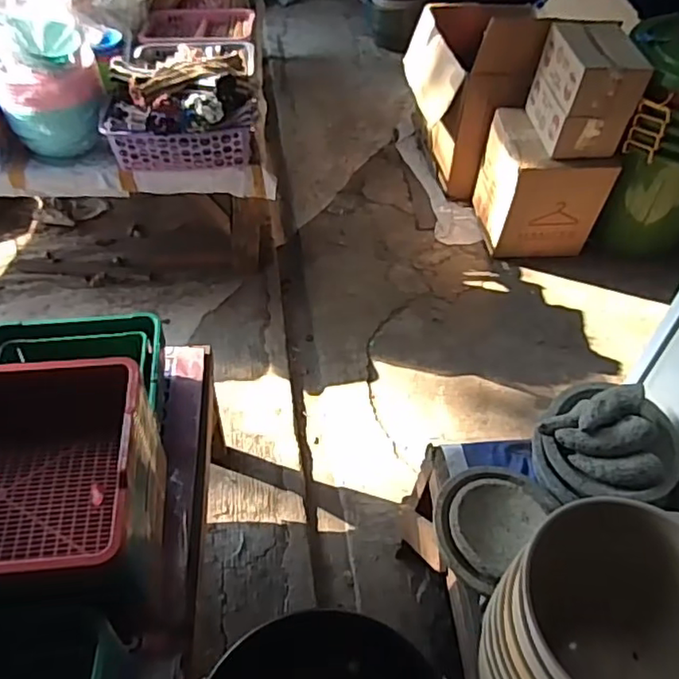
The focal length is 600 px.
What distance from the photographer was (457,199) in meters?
2.35

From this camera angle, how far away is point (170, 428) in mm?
1222

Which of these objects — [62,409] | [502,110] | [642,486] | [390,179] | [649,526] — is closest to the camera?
[649,526]

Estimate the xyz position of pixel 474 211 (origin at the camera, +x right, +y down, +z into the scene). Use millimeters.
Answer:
(517, -489, 2305)

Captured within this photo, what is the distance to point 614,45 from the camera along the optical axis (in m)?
1.76

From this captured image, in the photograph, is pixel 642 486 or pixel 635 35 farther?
pixel 635 35

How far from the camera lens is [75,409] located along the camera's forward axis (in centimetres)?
89.3

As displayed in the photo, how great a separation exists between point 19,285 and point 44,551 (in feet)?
4.91

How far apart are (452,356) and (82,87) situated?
1332 mm

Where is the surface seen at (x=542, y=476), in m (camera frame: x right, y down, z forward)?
(0.364, 0.246, 1.077)

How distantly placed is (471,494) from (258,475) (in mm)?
749

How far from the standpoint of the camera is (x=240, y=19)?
225.9 centimetres

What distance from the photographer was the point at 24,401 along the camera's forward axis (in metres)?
0.89

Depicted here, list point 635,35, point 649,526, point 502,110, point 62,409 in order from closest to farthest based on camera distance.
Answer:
point 649,526 → point 62,409 → point 635,35 → point 502,110

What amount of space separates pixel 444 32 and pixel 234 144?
1060 millimetres

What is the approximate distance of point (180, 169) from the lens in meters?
1.76

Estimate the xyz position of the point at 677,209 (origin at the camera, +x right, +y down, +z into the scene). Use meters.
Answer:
(1.149, -0.443, 2.048)

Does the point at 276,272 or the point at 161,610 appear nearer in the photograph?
the point at 161,610

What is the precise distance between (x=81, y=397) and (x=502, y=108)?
1725 millimetres

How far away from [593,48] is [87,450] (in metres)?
1.69

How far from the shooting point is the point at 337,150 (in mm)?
2631

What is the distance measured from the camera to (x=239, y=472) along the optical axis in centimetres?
162.7
